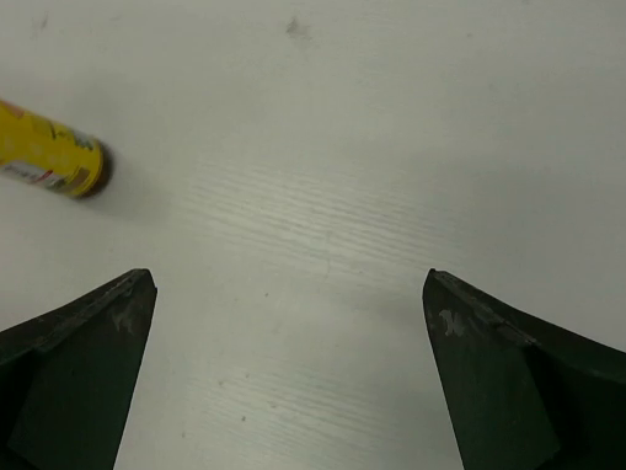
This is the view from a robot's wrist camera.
Between pixel <187, 23> and pixel <128, 278>, the object deeper in the scene is pixel <187, 23>.
In terms of distance to the camera, between pixel <303, 233> and pixel <514, 410> the larger belongs to pixel <303, 233>.
When pixel <320, 121> and pixel <80, 432> are compared by camera distance, the farther is pixel <320, 121>.
Pixel <621, 145> appears at a camera distance of 27 centimeters.
Measured in 3D, the distance from pixel <303, 233> to pixel <320, 121> is 7 centimeters.
